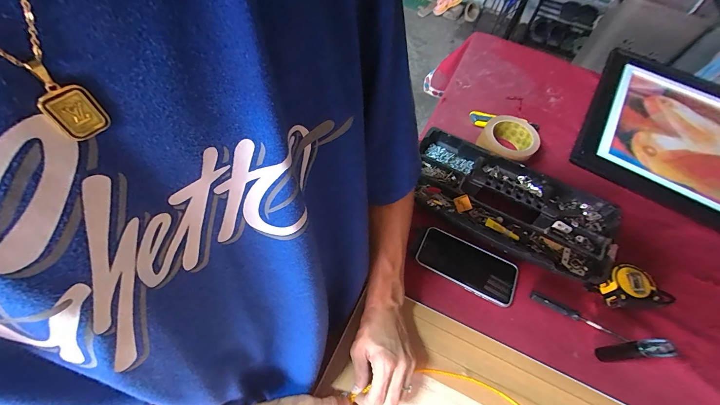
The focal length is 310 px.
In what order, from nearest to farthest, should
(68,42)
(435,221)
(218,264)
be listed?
(68,42), (218,264), (435,221)

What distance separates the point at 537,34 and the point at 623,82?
1831 millimetres

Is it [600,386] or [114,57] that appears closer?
[114,57]

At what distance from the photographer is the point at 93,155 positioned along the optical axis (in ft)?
0.400

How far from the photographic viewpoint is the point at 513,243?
519mm

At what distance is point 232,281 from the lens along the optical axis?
217mm

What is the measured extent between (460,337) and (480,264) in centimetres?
14.4

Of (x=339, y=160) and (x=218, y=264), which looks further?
(x=339, y=160)

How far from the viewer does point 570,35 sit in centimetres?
215.4

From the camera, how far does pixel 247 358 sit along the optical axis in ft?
0.921

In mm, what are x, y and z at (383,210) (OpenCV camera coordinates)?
(28, 9, 372)

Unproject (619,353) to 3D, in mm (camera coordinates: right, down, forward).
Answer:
(360, 209, 430)

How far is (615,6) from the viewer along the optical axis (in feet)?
6.175

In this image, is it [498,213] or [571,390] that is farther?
[498,213]

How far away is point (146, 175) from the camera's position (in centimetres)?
14.1

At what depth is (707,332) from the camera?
1.582 ft

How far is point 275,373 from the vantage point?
33.9 centimetres

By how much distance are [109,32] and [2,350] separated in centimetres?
15.6

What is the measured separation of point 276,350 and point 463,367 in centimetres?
25.5

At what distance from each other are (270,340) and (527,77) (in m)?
0.846

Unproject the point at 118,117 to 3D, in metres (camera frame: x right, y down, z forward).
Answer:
(-0.095, -0.034, 0.122)

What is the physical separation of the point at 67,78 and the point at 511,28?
2698 mm

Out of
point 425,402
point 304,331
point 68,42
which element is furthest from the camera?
point 425,402
